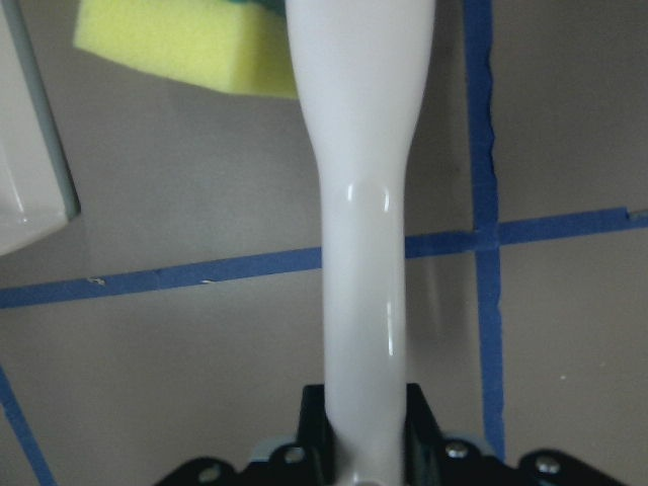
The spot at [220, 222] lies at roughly 19.7cm from the camera.
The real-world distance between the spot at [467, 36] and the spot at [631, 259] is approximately 11.3cm.
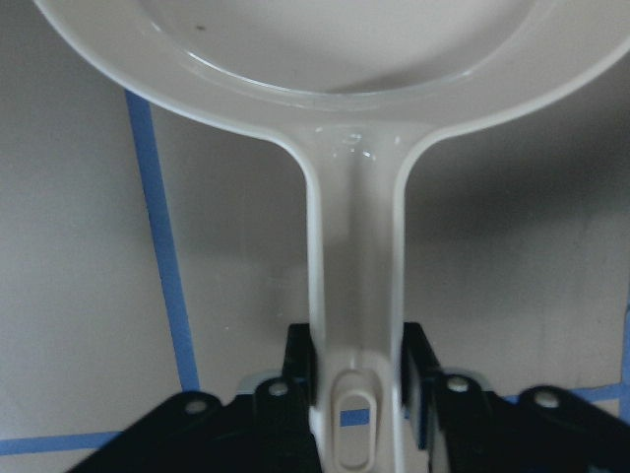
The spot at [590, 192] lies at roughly 22.1cm from the camera.
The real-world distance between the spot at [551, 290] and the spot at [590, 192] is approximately 5.2cm.
